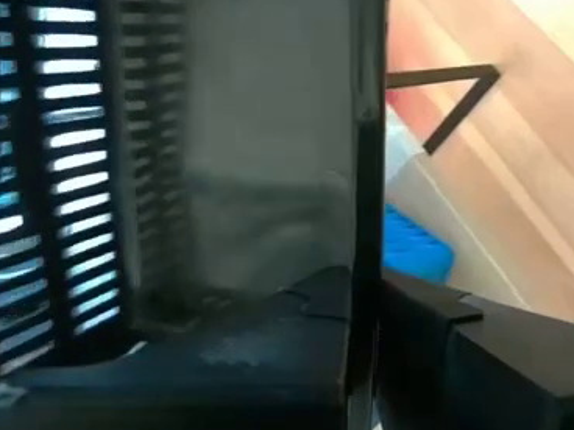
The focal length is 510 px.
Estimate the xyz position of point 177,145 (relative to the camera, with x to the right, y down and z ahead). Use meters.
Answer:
(-0.037, -0.024, 0.175)

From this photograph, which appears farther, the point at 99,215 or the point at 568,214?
the point at 568,214

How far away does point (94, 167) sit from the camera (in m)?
0.173

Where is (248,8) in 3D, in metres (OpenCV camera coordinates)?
(-0.012, -0.063, 0.153)

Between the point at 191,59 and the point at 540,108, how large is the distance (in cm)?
27.7

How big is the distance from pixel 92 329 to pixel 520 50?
326 millimetres

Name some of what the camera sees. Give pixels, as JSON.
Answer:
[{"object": "black basket", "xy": [361, 151]}]

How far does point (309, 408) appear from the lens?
35mm

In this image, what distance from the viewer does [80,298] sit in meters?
0.175

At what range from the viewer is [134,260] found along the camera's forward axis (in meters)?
0.186

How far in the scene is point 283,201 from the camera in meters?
0.165

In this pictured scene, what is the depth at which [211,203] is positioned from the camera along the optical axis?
0.176m

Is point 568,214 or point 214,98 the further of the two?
point 568,214

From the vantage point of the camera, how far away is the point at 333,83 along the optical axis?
14.9cm

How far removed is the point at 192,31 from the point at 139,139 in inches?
1.62

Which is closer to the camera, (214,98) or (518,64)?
(214,98)

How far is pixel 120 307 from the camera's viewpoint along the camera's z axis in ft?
0.614
